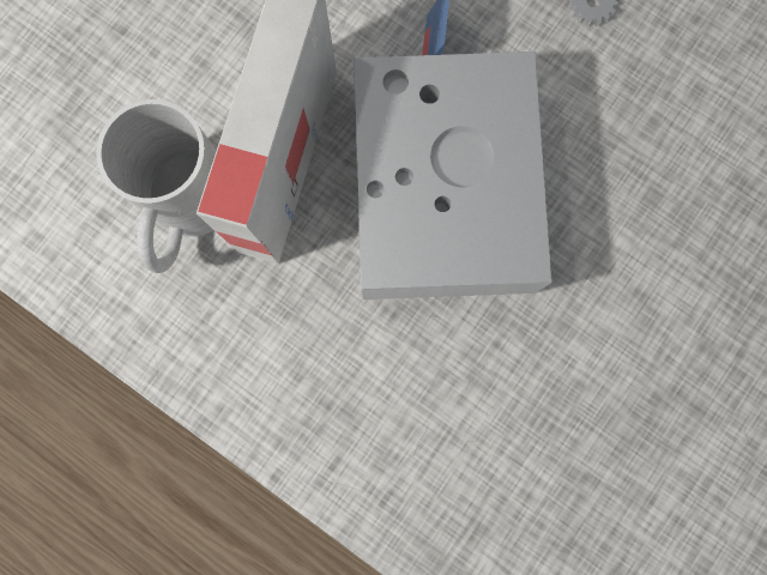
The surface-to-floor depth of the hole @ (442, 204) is 1.9 cm.
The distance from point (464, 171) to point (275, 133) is 14.2 cm.
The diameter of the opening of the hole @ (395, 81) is 1.8 cm.
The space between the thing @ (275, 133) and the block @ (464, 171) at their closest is 1.8 cm.
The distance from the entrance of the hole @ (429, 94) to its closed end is 2.8 cm.
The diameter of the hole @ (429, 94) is 1.4 cm.
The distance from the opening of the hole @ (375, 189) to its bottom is 0.9 cm.
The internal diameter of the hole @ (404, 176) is 1.3 cm.
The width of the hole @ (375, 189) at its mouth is 1.2 cm.
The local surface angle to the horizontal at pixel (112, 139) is 90°.
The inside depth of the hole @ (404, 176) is 1.1 cm.
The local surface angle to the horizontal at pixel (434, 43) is 74°.
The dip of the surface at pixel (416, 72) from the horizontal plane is 0°.
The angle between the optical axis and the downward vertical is 8°.
